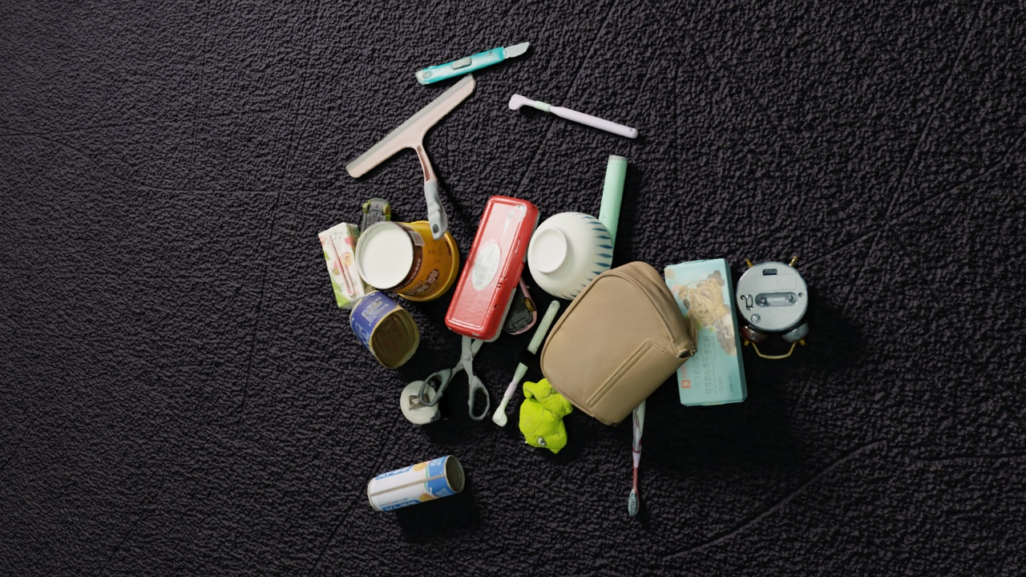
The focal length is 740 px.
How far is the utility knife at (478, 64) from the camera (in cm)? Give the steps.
Opposite edges: (415, 78), (529, 46)
Physical size parallel to the image plane ≈ 17.3 cm
Size in pixels = sqrt((529 - 415)^2 + (78 - 46)^2) = 118 px
Depth = focal length * physical size / size in pixels = 740 * 17.3 / 118 = 108.5 cm
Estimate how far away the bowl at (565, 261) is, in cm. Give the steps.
Opposite edges: (571, 212), (571, 300)
Physical size parallel to the image plane ≈ 11.5 cm
Size in pixels = 300 - 212 = 88 px
Depth = focal length * physical size / size in pixels = 740 * 11.5 / 88 = 96.7 cm
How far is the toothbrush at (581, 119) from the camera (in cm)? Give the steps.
Opposite edges: (508, 101), (637, 132)
Physical size parallel to the image plane ≈ 18.1 cm
Size in pixels = sqrt((637 - 508)^2 + (132 - 101)^2) = 133 px
Depth = focal length * physical size / size in pixels = 740 * 18.1 / 133 = 100.7 cm
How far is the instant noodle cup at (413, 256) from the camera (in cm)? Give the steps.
Opposite edges: (355, 260), (459, 260)
Physical size parallel to the image plane ≈ 14.8 cm
Size in pixels = 459 - 355 = 104 px
Depth = focal length * physical size / size in pixels = 740 * 14.8 / 104 = 105.3 cm
